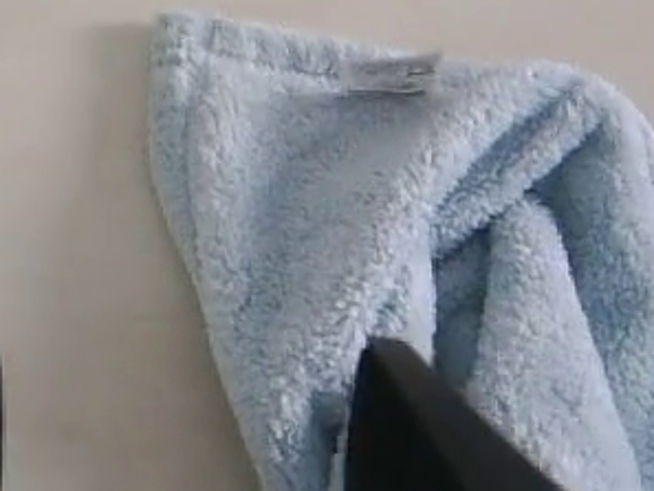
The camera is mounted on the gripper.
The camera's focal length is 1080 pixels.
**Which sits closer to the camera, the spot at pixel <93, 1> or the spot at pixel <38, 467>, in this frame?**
spot at pixel <38, 467>

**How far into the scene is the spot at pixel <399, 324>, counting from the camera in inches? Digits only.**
11.2

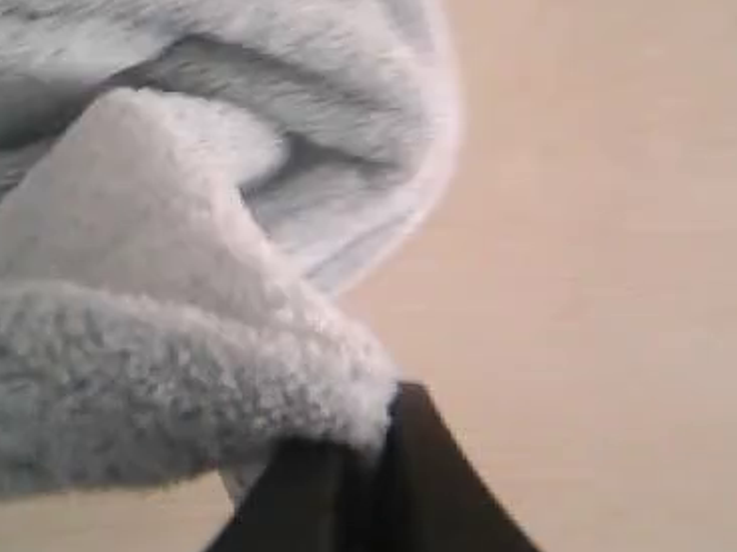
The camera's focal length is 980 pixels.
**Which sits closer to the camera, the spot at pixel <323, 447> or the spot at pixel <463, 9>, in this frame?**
spot at pixel <323, 447>

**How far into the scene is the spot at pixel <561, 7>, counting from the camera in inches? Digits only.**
11.1

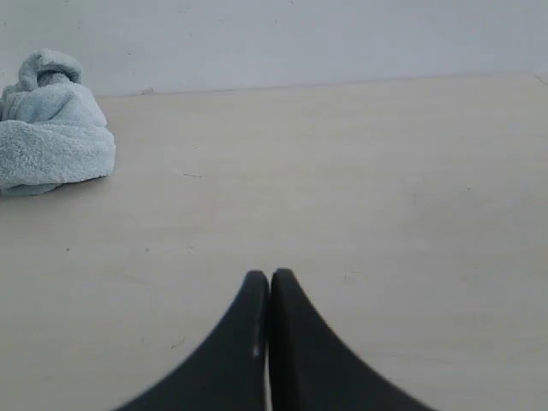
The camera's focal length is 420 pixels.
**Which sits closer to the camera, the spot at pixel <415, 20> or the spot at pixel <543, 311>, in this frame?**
spot at pixel <543, 311>

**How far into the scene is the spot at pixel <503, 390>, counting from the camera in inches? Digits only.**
10.2

